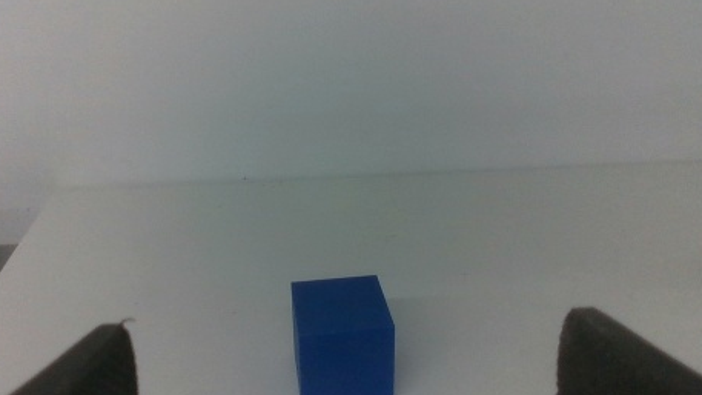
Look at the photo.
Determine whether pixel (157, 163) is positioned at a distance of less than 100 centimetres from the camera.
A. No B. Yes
B
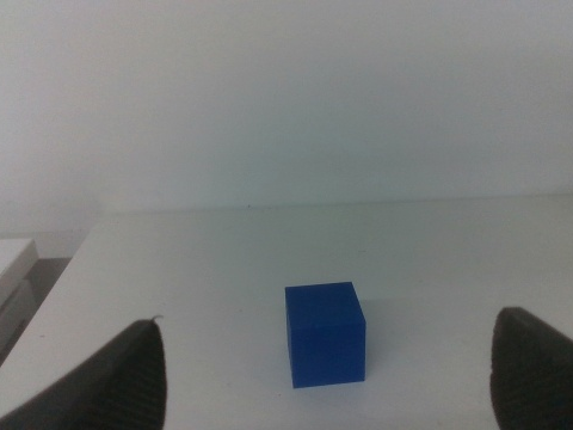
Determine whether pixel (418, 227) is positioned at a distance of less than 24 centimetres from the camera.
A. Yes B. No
B
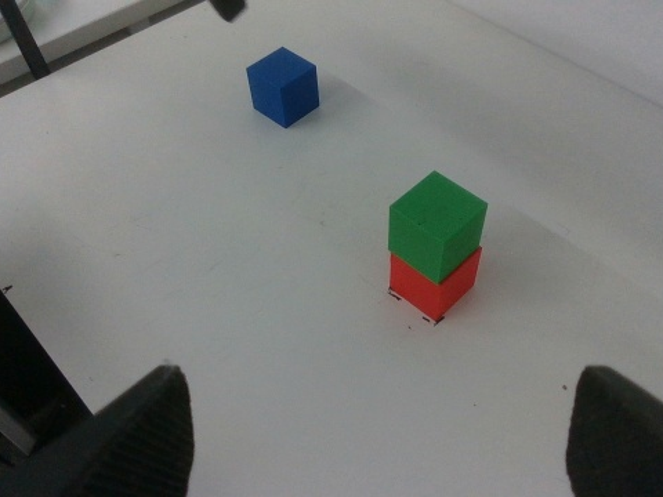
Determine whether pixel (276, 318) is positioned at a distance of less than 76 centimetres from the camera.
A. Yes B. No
A
